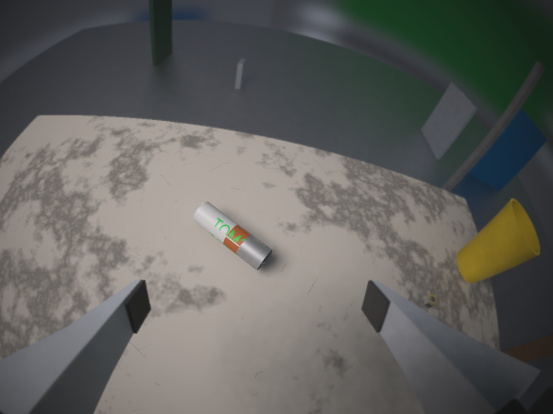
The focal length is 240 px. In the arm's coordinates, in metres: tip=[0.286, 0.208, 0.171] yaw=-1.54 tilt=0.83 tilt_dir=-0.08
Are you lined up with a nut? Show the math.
Nut: pixel (430, 299)
Where the gripper would land if lowered straight down: (238, 326)
Error right in the image ≈ 0.203 m
Error up in the image ≈ 0.010 m
Image right, in the arm's axes = (cos(yaw), sin(yaw)) = (cos(-1.54), sin(-1.54)) = (0.031, -1.000)
Image up, in the arm's axes = (-sin(yaw), cos(yaw)) = (1.000, 0.031)
Move = error right * image right + error up * image up = 0.203 * (0.031, -1.000) + 0.010 * (1.000, 0.031) = (0.016, -0.203) m
New position = tip + move = (0.286, 0.208) + (0.016, -0.203) = (0.302, 0.005) m
Distance to move = sqrt(0.016^2 + (-0.203)^2) = 0.204 m
Lined up (within 0.02 m)? 0.204 >= 0.02, so no
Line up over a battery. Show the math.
Battery: pixel (233, 235)
Where the gripper would land if lowered straight down: (238, 326)
Error right in the image ≈ -0.008 m
Error up in the image ≈ 0.067 m
Image right, in the arm's axes = (cos(yaw), sin(yaw)) = (cos(-1.54), sin(-1.54)) = (0.031, -1.000)
Image up, in the arm's axes = (-sin(yaw), cos(yaw)) = (1.000, 0.031)
Move = error right * image right + error up * image up = -0.008 * (0.031, -1.000) + 0.067 * (1.000, 0.031) = (0.067, 0.010) m
New position = tip + move = (0.286, 0.208) + (0.067, 0.010) = (0.353, 0.218) m
Distance to move = sqrt(0.067^2 + 0.010^2) = 0.068 m
Lined up already (within 0.02 m)? 0.068 >= 0.02, so no
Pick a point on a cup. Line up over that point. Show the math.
Cup: pixel (499, 245)
Where the gripper would land if lowered straight down: (238, 326)
Error right in the image ≈ 0.274 m
Error up in the image ≈ 0.038 m
Image right, in the arm's axes = (cos(yaw), sin(yaw)) = (cos(-1.54), sin(-1.54)) = (0.031, -1.000)
Image up, in the arm's axes = (-sin(yaw), cos(yaw)) = (1.000, 0.031)
Move = error right * image right + error up * image up = 0.274 * (0.031, -1.000) + 0.038 * (1.000, 0.031) = (0.046, -0.273) m
New position = tip + move = (0.286, 0.208) + (0.046, -0.273) = (0.332, -0.065) m
Distance to move = sqrt(0.046^2 + (-0.273)^2) = 0.277 m
Lined up already (within 0.02 m)? 0.277 >= 0.02, so no
